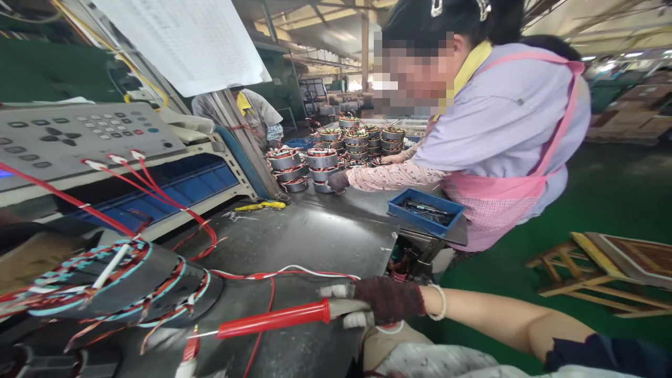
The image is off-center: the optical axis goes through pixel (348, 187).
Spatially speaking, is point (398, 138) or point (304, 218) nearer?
point (304, 218)

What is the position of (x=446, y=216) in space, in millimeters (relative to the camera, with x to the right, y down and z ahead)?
(314, 123, 526)

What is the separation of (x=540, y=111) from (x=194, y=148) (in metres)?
0.792

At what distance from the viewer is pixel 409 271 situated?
0.775 metres

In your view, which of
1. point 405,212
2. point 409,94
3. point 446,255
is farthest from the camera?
point 446,255

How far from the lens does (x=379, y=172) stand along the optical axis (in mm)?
461

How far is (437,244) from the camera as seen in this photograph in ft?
1.678

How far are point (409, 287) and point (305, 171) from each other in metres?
0.611

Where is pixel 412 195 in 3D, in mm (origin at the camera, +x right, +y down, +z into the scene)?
(237, 36, 613)

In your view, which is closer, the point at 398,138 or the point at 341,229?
the point at 341,229

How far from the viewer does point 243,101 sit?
3.210ft

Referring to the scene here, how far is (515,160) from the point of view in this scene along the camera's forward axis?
39.1 cm

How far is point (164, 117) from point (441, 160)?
0.674 m

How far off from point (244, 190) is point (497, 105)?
2.586 feet

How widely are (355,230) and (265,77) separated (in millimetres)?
583

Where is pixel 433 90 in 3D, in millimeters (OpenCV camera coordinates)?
(216, -330, 421)

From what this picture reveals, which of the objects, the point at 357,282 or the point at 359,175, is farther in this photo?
the point at 359,175

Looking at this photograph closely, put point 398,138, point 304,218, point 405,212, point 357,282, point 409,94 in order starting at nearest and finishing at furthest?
point 357,282 → point 409,94 → point 405,212 → point 304,218 → point 398,138

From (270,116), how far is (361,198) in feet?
3.211

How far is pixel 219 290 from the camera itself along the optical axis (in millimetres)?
375

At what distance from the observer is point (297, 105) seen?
4046 millimetres

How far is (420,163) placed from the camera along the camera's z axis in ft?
1.262

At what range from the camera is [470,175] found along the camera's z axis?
475 millimetres
